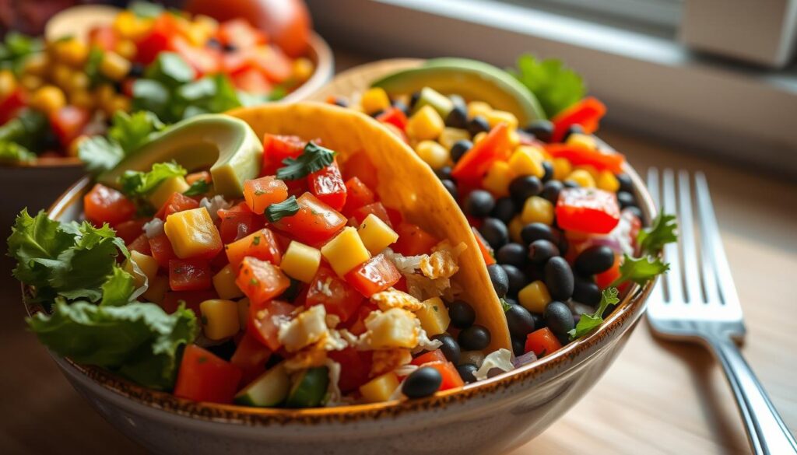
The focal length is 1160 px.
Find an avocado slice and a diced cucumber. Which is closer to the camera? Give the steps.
Avocado slice: pixel (467, 85), depth ≈ 44.0 cm
Diced cucumber: pixel (266, 389), depth ≈ 29.3 cm
Comparison: 29.3 < 44.0
Answer: diced cucumber
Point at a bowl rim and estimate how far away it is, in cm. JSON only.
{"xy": [391, 407], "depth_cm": 28.2}
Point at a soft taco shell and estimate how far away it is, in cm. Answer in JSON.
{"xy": [392, 188], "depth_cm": 35.7}
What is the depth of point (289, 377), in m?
0.30
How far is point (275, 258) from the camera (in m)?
0.31
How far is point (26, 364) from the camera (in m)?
0.39
